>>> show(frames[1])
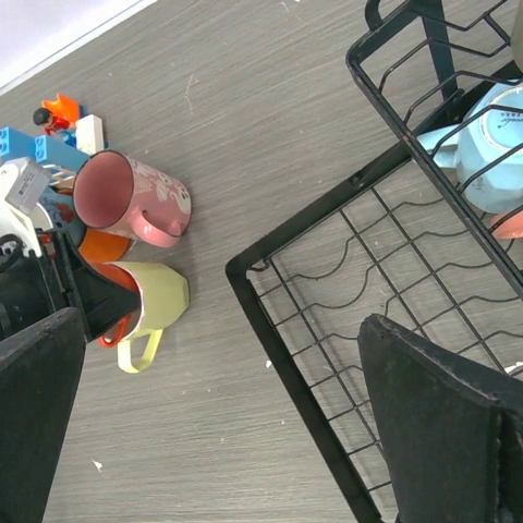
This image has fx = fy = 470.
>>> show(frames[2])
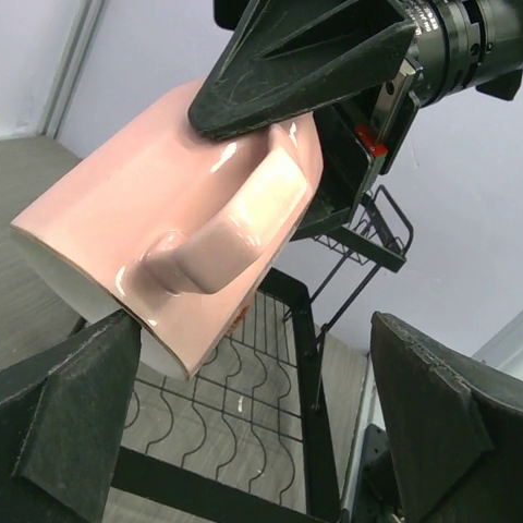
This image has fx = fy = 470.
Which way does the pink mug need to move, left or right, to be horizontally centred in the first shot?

right

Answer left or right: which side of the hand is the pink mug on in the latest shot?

left

